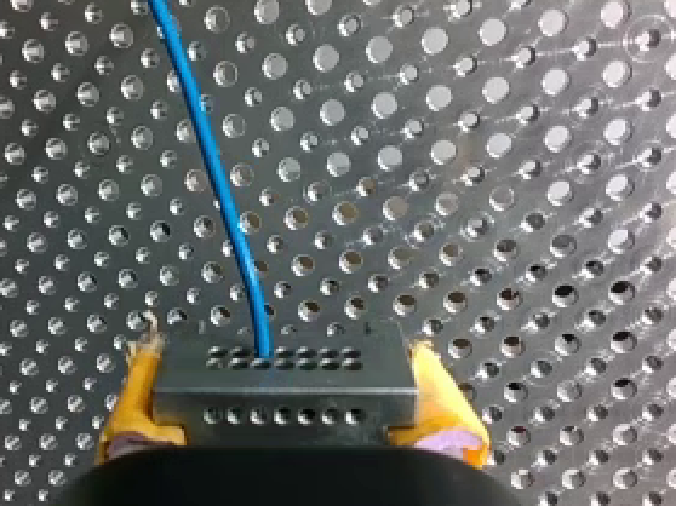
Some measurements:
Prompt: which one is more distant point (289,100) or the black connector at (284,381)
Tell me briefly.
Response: That's point (289,100).

